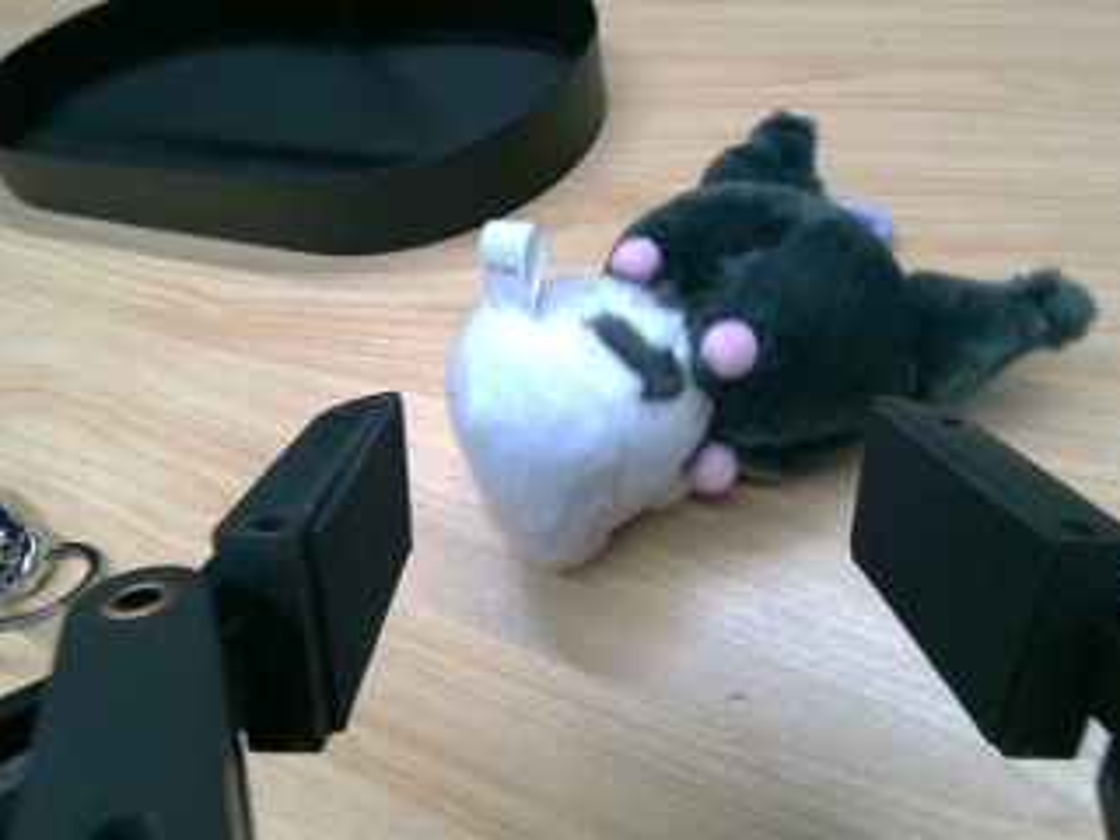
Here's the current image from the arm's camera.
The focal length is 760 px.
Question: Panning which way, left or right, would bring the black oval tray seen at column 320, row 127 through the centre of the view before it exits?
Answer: Left

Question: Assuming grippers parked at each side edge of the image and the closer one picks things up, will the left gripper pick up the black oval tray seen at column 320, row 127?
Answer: Yes

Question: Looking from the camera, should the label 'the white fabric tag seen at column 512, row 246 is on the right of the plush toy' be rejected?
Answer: Yes

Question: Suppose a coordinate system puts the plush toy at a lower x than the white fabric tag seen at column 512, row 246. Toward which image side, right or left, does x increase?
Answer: Left

